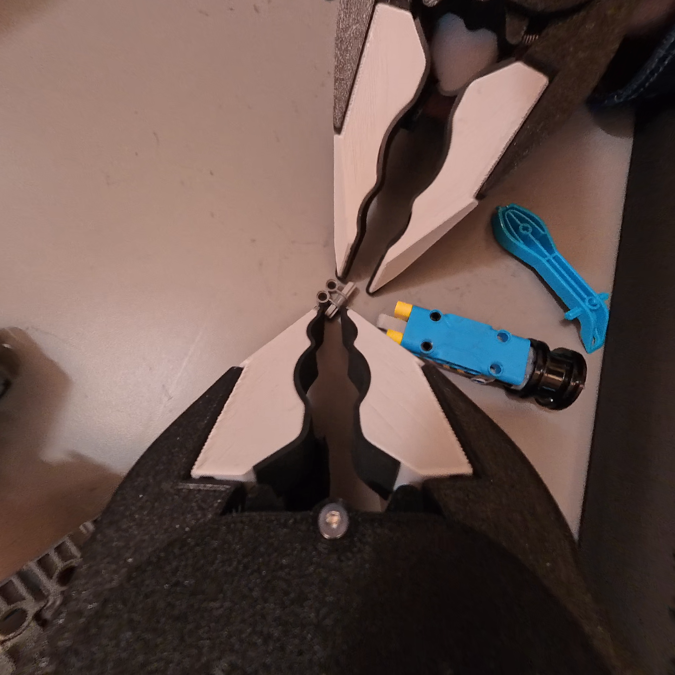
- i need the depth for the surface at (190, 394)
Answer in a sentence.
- Its depth is about 14.1 cm.
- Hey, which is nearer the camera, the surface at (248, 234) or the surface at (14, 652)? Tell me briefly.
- the surface at (14, 652)
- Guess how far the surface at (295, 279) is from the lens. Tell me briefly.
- 15.9 cm or so.
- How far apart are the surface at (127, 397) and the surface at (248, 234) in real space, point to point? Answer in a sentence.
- It's about 10.6 cm.
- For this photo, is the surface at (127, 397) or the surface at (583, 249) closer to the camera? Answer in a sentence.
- Pretty sure it's the surface at (127, 397).
